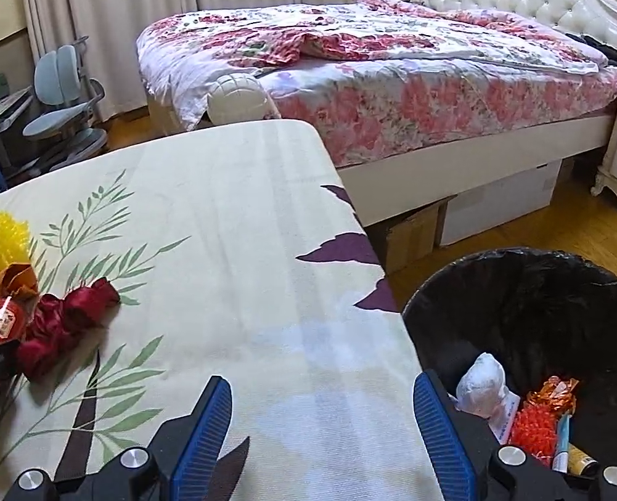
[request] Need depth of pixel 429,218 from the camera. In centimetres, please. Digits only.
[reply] 102.5
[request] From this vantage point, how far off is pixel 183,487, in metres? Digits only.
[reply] 0.069
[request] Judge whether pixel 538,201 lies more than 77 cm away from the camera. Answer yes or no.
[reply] Yes
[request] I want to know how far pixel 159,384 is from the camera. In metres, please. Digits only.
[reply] 0.146
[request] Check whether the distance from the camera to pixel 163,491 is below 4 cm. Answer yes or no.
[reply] No
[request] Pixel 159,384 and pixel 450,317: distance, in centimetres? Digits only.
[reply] 23.0
